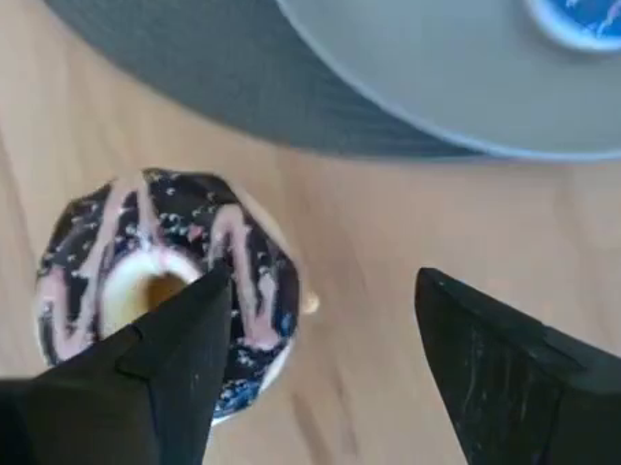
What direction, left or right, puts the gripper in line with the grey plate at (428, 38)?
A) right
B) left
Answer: A
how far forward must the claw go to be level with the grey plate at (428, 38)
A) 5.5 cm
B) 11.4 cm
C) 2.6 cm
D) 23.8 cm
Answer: A
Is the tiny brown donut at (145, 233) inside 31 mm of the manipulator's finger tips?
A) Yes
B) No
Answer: B
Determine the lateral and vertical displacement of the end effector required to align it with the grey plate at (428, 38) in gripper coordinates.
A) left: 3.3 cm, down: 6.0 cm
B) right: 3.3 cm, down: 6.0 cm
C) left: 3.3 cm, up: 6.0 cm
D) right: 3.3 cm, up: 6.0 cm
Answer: D
